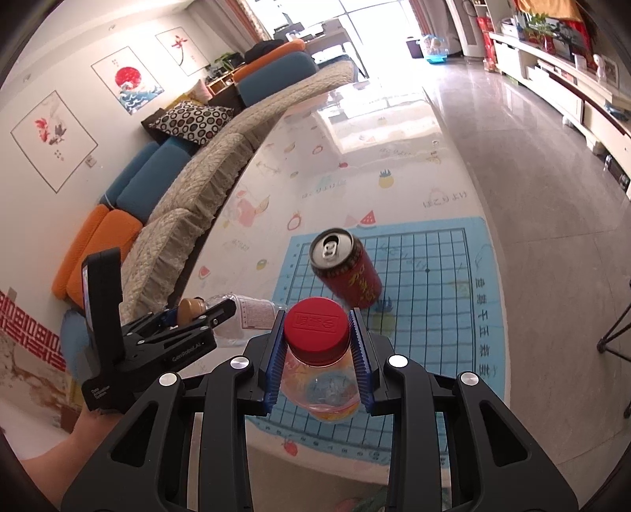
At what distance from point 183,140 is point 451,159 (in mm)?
2200

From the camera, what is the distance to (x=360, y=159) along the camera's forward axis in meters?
0.541

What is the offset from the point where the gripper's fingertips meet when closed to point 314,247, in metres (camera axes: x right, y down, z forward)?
(-0.006, -0.049, 0.151)

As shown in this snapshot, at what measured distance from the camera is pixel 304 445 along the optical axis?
0.250m

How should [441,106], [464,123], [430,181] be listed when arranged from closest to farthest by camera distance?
1. [430,181]
2. [464,123]
3. [441,106]

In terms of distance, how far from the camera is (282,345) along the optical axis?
0.100m

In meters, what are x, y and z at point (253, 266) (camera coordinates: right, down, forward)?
(-0.136, 0.018, 0.492)

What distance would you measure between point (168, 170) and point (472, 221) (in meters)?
2.051

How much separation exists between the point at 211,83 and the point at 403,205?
3.055 metres

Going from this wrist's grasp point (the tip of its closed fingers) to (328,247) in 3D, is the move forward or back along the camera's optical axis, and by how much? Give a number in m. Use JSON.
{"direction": "forward", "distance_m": 0.140}

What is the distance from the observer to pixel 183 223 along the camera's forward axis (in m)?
1.108

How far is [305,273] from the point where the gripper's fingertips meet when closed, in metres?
0.291

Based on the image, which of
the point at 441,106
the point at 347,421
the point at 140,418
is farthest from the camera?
the point at 441,106

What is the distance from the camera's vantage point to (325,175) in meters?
0.565

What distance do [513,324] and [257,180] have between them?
92.4 cm

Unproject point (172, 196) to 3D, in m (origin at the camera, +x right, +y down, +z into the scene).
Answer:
(-0.903, -0.381, 1.272)

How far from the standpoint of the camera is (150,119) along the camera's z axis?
5.383 ft

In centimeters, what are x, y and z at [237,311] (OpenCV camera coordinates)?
(-8.4, 5.5, 23.6)

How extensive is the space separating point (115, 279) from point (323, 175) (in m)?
0.515

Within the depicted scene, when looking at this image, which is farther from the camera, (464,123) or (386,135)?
(464,123)

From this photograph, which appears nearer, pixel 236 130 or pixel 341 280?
pixel 341 280

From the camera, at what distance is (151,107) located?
1.708 metres

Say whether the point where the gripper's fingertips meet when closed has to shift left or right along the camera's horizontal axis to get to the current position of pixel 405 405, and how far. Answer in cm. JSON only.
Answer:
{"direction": "right", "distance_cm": 2.3}

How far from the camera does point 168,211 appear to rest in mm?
1210

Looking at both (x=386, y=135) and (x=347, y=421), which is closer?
(x=347, y=421)

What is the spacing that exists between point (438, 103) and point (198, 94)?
94.24 inches

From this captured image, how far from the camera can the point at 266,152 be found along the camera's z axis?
0.837 meters
